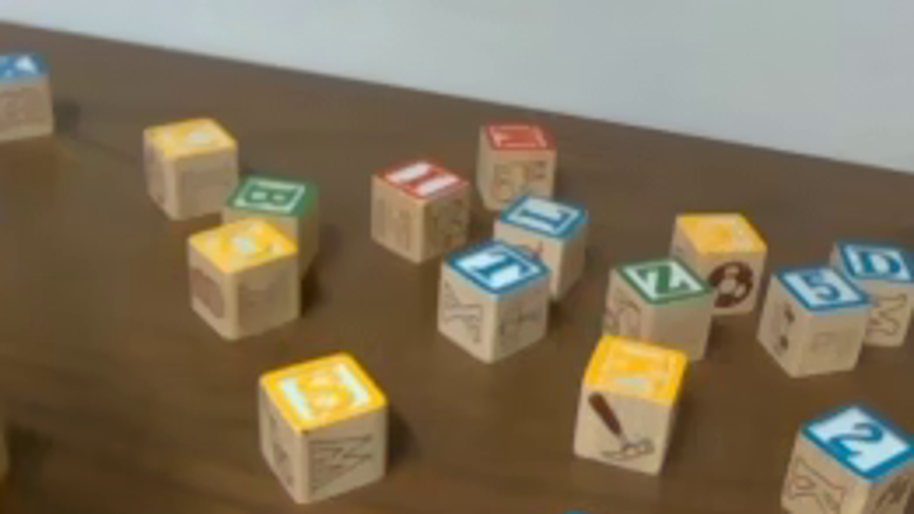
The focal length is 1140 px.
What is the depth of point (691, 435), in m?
0.401
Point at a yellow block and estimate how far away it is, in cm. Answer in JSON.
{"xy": [320, 393], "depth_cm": 34.5}
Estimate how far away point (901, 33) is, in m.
0.587
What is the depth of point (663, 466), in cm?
38.6
